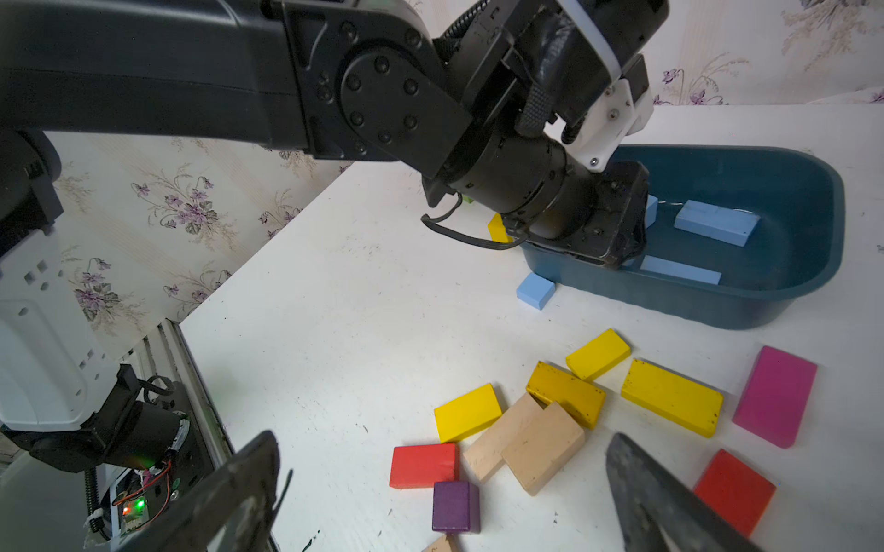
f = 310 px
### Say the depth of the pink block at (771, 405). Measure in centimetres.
21.6 cm

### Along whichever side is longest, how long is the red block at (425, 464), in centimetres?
6.2 cm

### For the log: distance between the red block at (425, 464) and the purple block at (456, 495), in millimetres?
42 mm

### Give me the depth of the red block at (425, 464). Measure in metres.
0.270 m

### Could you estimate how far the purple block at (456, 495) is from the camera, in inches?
9.4 in

